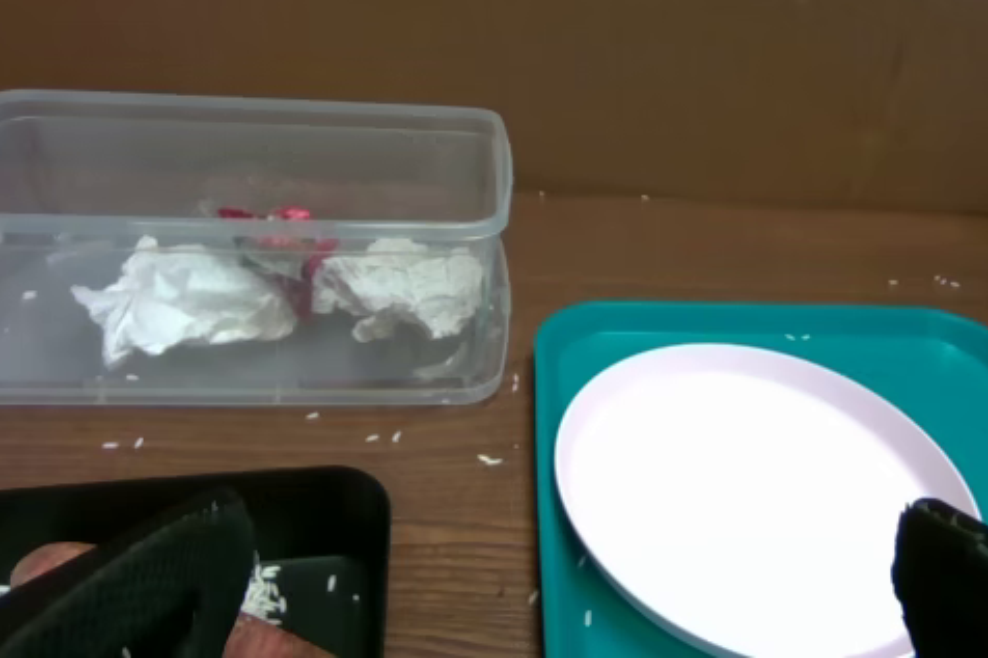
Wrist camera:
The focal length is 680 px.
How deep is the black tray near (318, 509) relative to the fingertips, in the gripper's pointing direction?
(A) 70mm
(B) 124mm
(B) 124mm
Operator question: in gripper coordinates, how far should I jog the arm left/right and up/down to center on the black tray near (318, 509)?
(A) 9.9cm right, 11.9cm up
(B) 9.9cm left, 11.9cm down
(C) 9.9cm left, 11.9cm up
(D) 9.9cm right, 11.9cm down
(B) 9.9cm left, 11.9cm down
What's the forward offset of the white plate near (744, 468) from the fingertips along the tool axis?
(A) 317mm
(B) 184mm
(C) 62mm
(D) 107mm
(B) 184mm
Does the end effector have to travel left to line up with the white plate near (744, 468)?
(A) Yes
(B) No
(B) No
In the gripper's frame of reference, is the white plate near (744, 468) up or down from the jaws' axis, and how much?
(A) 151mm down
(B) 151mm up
(A) 151mm down
